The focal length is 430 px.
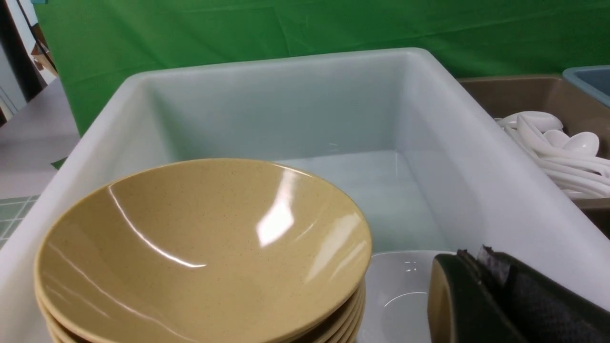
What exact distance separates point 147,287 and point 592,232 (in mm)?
321

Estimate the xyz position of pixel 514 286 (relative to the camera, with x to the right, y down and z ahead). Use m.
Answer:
(0.046, 0.024, 0.097)

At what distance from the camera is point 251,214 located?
0.395 metres

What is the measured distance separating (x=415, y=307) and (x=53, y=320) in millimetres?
267

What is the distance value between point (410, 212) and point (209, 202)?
27.9 cm

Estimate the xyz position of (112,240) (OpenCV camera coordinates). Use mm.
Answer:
(-150, 49, 333)

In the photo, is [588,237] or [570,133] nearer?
[588,237]

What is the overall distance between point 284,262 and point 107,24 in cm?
44.7

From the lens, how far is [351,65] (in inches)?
23.65

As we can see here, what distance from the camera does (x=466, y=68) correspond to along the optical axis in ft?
2.150

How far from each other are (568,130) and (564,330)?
64.2 cm

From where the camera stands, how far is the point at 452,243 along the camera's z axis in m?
0.492

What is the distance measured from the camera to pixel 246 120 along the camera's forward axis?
0.638m

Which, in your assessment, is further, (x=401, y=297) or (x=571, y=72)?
(x=571, y=72)

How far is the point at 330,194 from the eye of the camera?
0.367 metres

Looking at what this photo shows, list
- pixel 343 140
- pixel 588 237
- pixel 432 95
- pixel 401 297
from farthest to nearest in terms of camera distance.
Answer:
pixel 343 140
pixel 432 95
pixel 401 297
pixel 588 237

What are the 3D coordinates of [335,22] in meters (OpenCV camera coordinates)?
(0.040, -0.217, 0.605)

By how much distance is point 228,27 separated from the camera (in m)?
0.611

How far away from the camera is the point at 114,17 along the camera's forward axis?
59.5cm

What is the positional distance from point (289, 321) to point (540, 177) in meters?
0.223

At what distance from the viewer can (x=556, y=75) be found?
658mm

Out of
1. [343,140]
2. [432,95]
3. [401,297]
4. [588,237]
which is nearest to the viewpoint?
[588,237]
